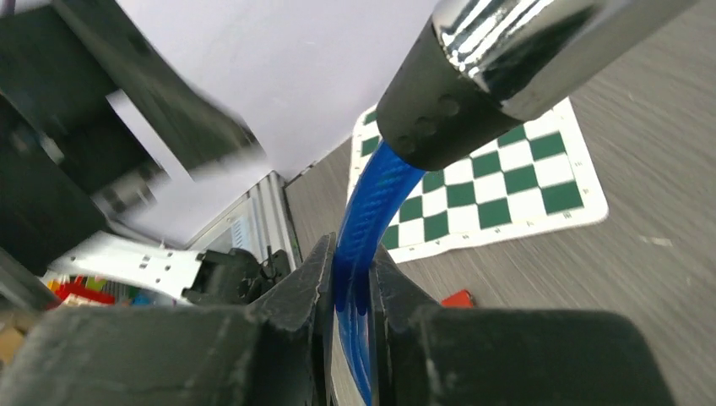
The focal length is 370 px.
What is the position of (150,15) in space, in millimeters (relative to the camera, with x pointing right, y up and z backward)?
(-298, 268, -514)

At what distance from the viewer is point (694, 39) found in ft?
1.324

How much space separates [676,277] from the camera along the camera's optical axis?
31.2cm

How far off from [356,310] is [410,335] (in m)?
0.068

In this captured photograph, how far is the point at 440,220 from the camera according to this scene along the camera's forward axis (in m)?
0.473

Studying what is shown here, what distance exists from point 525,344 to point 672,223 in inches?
15.93

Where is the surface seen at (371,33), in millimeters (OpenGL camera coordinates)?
(21, 297, -634)

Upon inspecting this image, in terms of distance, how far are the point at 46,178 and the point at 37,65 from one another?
49 millimetres

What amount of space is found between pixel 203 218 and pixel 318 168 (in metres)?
0.305

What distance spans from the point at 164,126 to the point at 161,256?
340mm

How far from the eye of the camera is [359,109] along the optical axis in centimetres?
73.0

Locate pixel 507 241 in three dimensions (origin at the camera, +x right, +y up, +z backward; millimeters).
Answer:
(166, -42, -412)

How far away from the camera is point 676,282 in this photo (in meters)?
0.310

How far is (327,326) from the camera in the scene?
3.50 inches

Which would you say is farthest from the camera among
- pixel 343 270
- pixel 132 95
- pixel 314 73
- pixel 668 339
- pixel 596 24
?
pixel 314 73

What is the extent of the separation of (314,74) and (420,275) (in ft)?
1.337

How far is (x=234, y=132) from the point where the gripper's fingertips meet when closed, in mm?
68

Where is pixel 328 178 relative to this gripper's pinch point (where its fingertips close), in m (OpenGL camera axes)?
(-0.053, 0.062, -0.501)

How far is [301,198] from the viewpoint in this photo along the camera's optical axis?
668 millimetres

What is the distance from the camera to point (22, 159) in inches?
6.33

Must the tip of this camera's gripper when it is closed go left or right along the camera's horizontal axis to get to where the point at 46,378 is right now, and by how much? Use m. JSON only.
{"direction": "left", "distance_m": 0.023}

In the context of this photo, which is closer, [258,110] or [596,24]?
[596,24]

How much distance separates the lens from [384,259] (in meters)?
0.115

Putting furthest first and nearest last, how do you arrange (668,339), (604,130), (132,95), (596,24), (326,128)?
(326,128) → (604,130) → (668,339) → (132,95) → (596,24)

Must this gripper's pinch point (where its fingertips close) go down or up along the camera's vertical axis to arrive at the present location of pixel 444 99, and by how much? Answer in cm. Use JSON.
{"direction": "up", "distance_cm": 3.3}

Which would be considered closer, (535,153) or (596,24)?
(596,24)
